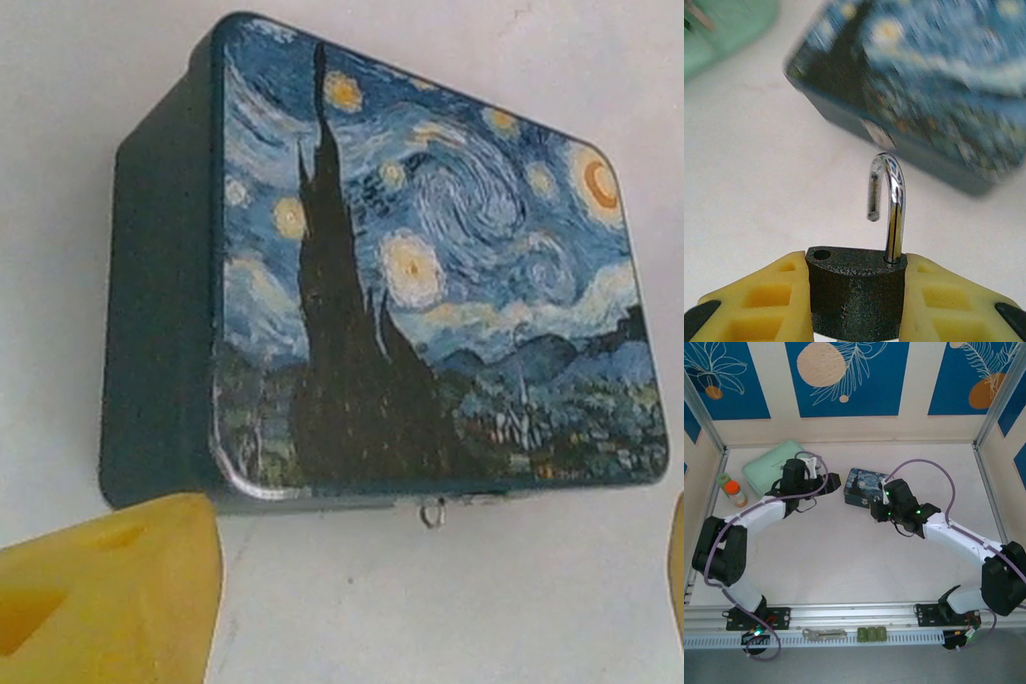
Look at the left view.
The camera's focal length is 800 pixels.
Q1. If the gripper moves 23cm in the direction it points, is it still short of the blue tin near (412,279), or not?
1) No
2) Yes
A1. 1

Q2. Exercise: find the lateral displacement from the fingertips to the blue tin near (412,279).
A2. Left by 0.8cm

